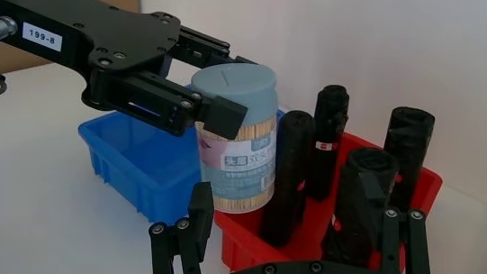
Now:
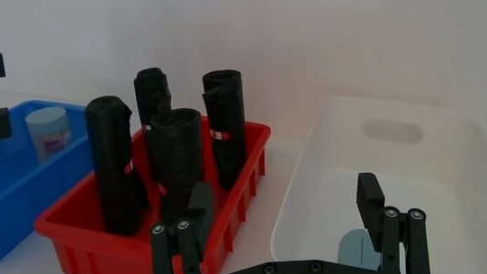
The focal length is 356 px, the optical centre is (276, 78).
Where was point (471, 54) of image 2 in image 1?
out of view
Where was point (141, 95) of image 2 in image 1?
[322, 110]
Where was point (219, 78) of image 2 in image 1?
[409, 118]
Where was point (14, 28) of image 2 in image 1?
[206, 7]
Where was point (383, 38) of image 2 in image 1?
out of view
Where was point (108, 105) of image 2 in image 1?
[303, 124]
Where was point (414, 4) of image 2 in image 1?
out of view
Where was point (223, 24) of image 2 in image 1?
[410, 50]
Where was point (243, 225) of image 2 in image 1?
out of view
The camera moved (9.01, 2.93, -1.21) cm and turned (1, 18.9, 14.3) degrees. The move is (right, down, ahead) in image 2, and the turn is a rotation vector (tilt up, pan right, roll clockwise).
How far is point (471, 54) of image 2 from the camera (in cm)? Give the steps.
Same point in image 1: out of view, so can't triangulate
Depth ~ 48.5 cm
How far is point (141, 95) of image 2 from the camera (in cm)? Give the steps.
Same point in image 1: (322, 110)
Lens distortion: small
Without the rotation = (322, 110) rotated by (-1, -18.9, -14.3) degrees = (212, 119)
Shift in x = 212 - 141 = 71 px
Pixels from centre = 212 - 276 = -64 px
Depth = (focal length * move right - pixels from centre * move ahead) / shift = (356 * 9.01 - (-64) * (-1.21)) / 71 = (3207.56 - 77.44) / 71 = 3130.12 / 71 = 44.1 cm
